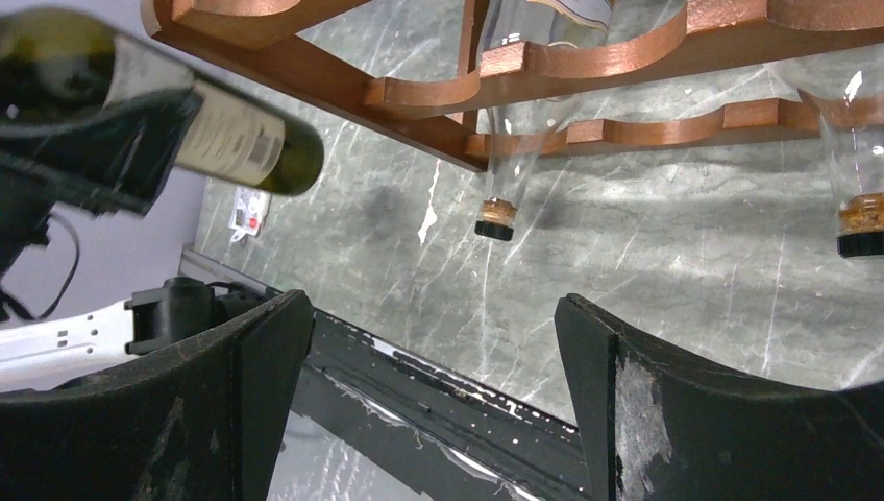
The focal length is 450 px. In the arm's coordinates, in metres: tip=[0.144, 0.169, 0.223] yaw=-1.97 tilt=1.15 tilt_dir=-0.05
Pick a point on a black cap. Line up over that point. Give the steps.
Black cap: pixel (492, 230)
Where the gripper would land: (630, 315)
Gap right in the image ≈ -0.075 m
Gap up in the image ≈ 0.060 m
Image right, in the arm's axes = (cos(yaw), sin(yaw)) = (cos(-1.97), sin(-1.97)) = (-0.389, -0.921)
Image up, in the arm's axes = (-sin(yaw), cos(yaw)) = (0.921, -0.389)
Move = gap right × image right + gap up × image up = -0.075 × (-0.389, -0.921) + 0.060 × (0.921, -0.389) = (0.084, 0.046) m
Target = tip + move = (0.144, 0.169) + (0.084, 0.046) = (0.228, 0.215) m
Distance to move = √(0.084² + 0.046²) = 0.096 m
Lined up before the move (within 0.02 m)? 0.096 ≥ 0.02, so no
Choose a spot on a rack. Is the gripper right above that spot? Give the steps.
Rack: pixel (716, 37)
Where the gripper would land: (630, 315)
Gap right in the image ≈ 0.081 m
Gap up in the image ≈ 0.101 m
Image right, in the arm's axes = (cos(yaw), sin(yaw)) = (cos(-1.97), sin(-1.97)) = (-0.389, -0.921)
Image up, in the arm's axes = (-sin(yaw), cos(yaw)) = (0.921, -0.389)
Move = gap right × image right + gap up × image up = 0.081 × (-0.389, -0.921) + 0.101 × (0.921, -0.389) = (0.062, -0.114) m
Target = tip + move = (0.144, 0.169) + (0.062, -0.114) = (0.206, 0.055) m
Distance to move = √(0.062² + (-0.114)²) = 0.130 m
Lined up (within 0.02 m)? 0.130 ≥ 0.02, so no
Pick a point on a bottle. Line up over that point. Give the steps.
Bottle: pixel (78, 68)
Where the gripper would land: (630, 315)
Gap right in the image ≈ -0.203 m
Gap up in the image ≈ 0.130 m
Image right, in the arm's axes = (cos(yaw), sin(yaw)) = (cos(-1.97), sin(-1.97)) = (-0.389, -0.921)
Image up, in the arm's axes = (-sin(yaw), cos(yaw)) = (0.921, -0.389)
Move = gap right × image right + gap up × image up = -0.203 × (-0.389, -0.921) + 0.130 × (0.921, -0.389) = (0.199, 0.136) m
Target = tip + move = (0.144, 0.169) + (0.199, 0.136) = (0.343, 0.305) m
Distance to move = √(0.199² + 0.136²) = 0.241 m
Lined up before the move (within 0.02 m)? 0.241 ≥ 0.02, so no
